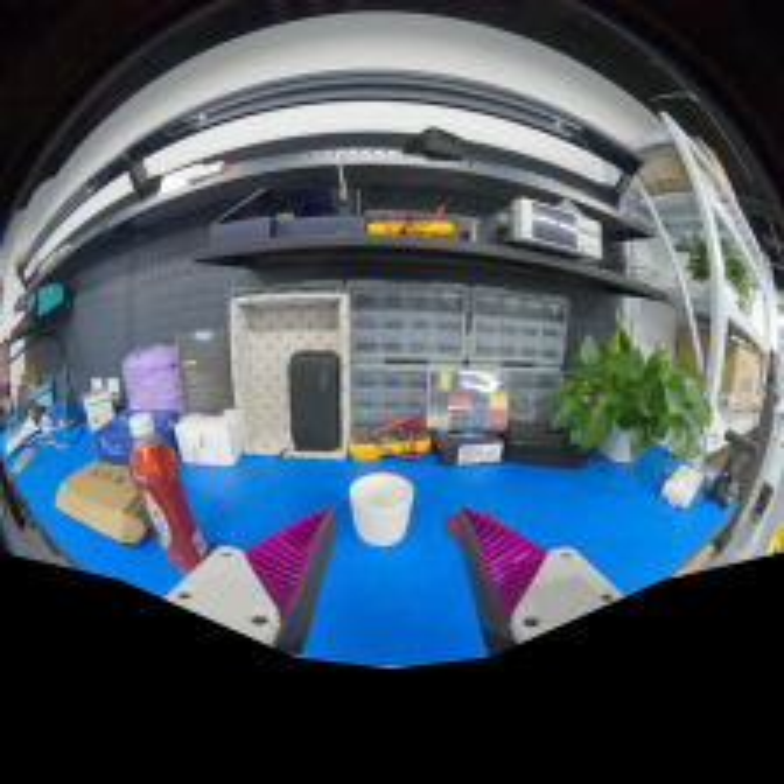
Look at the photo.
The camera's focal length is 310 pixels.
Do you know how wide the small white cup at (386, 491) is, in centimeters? 7.7 cm
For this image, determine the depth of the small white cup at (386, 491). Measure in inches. 17.2 in
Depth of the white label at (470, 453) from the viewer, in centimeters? 63.2 cm
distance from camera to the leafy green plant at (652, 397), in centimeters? 43.5 cm
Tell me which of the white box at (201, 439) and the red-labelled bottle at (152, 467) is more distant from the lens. The white box
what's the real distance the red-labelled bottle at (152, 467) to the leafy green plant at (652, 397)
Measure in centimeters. 79.7 cm
